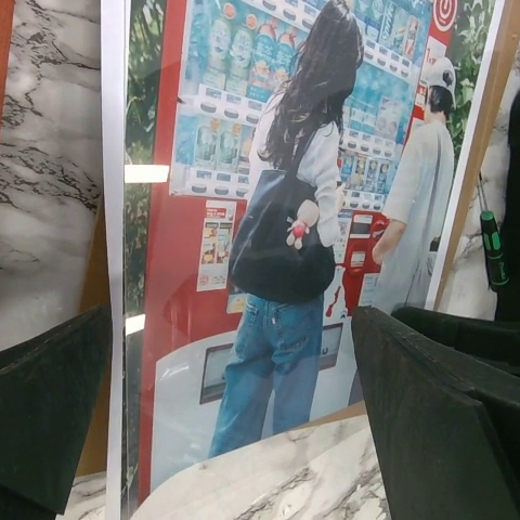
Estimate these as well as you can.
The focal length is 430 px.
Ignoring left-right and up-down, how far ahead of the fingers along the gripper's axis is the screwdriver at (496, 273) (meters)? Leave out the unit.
0.178

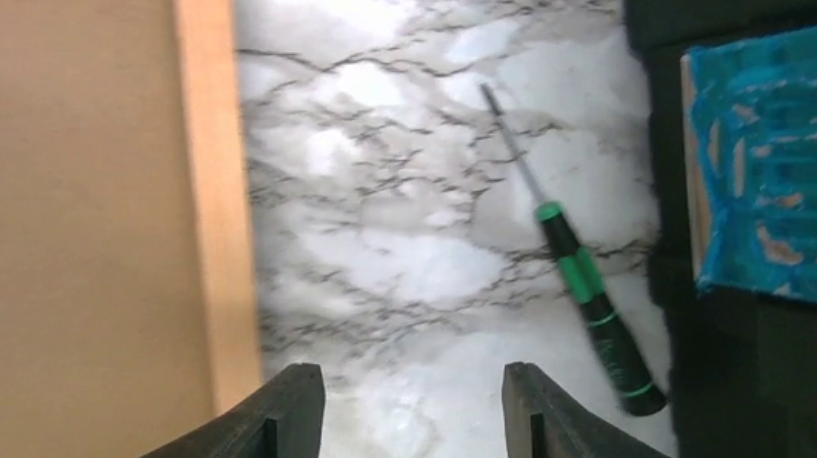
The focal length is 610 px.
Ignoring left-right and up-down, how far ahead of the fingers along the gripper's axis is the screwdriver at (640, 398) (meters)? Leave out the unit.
0.047

